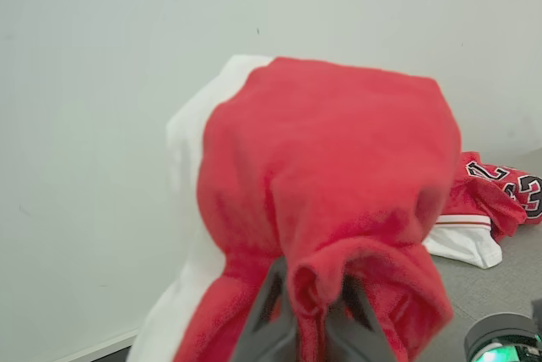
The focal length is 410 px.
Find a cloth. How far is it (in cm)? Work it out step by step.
Pixel: (501, 199)
Edge pixels: (473, 264), (514, 169)
Apparent span = sqrt((514 - 473)**2 + (264 - 169)**2) = 103 px
Actual span ~ 13.9 cm
Distance from the camera = focal length * actual span / apparent span = 410 * 13.9 / 103 = 55.3 cm
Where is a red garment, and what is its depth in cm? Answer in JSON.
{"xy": [328, 167], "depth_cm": 10.0}
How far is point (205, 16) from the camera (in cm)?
64.1
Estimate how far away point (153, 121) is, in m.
0.668
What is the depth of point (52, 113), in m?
0.582
